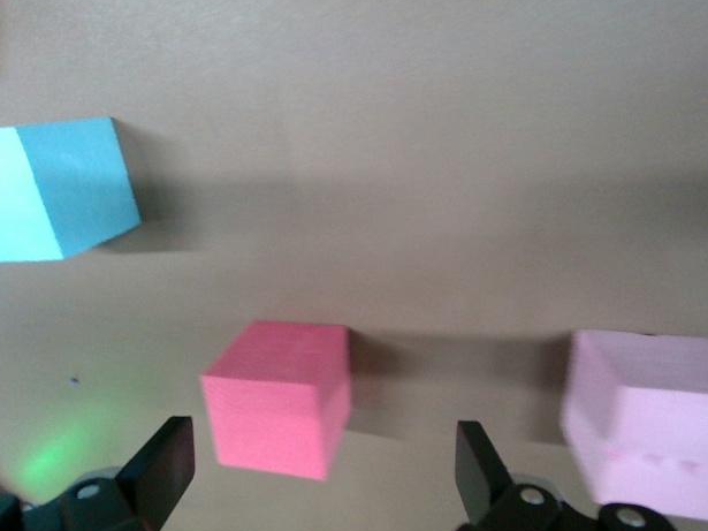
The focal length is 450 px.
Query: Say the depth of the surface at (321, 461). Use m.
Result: Looks like 0.214 metres.
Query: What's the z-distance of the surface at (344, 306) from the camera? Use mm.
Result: That's 254 millimetres.
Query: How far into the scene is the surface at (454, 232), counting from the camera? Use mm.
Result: The camera is 225 millimetres from the surface at (454, 232).
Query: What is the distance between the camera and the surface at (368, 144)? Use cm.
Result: 21.8 centimetres or so.
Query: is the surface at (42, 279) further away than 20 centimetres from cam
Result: Yep
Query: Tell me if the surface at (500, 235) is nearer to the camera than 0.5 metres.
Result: Yep
